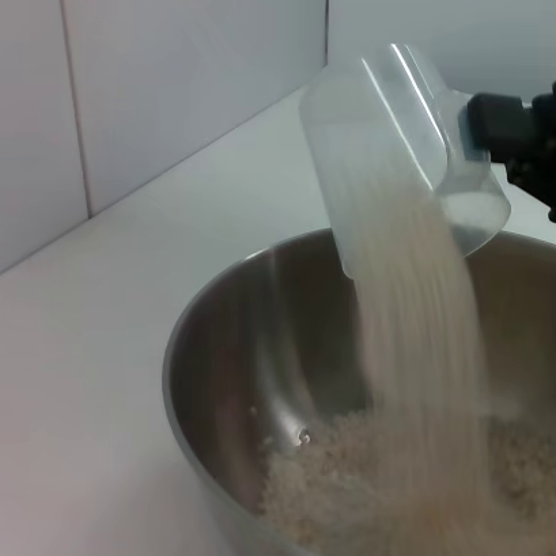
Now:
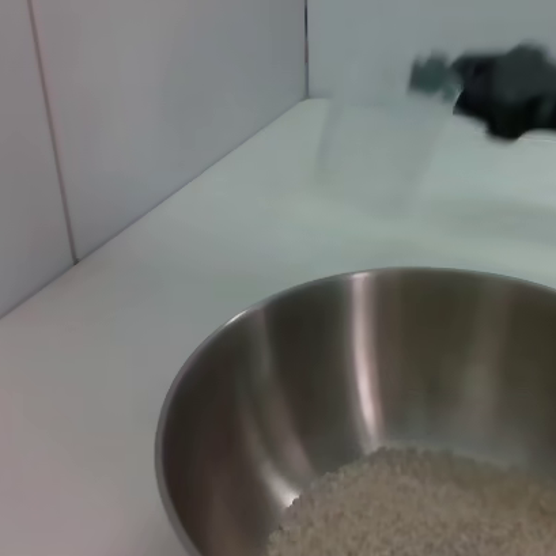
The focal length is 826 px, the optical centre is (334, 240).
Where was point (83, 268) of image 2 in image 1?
[98, 222]
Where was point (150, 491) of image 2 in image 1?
[157, 426]
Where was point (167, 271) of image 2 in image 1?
[182, 227]
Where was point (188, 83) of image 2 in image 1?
[209, 47]
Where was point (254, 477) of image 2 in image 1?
[263, 410]
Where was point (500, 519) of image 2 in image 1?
[499, 467]
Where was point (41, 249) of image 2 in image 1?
[60, 199]
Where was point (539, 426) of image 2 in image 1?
[540, 379]
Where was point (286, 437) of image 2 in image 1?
[292, 378]
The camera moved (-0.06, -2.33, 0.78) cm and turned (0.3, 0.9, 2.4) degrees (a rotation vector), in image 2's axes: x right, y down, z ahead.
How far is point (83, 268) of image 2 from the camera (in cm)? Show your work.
In image 1: (98, 222)
Lens distortion: small
Without the rotation = (98, 222) rotated by (-0.3, -0.9, -2.4) degrees = (83, 236)
Parallax in y = 236 - 268 = -32 px
Pixels from centre = 236 - 240 = -4 px
Depth = (focal length × move down - pixels from centre × move ahead) / parallax = (826 × (-2.33) - (-4) × 0.78) / (-32) = (-1924.58 - (-3.12)) / (-32) = -1921.46 / (-32) = 60.0 cm
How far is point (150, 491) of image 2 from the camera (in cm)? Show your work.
In image 1: (157, 426)
Lens distortion: small
Without the rotation = (157, 426) rotated by (-0.3, -0.9, -2.4) degrees = (151, 439)
Parallax in y = 439 - 491 = -52 px
Pixels from centre = 439 - 240 = 199 px
Depth = (focal length × move down - pixels from centre × move ahead) / parallax = (826 × (-2.33) - 199 × 0.78) / (-52) = (-1924.58 - 155.22) / (-52) = -2079.8 / (-52) = 40.0 cm
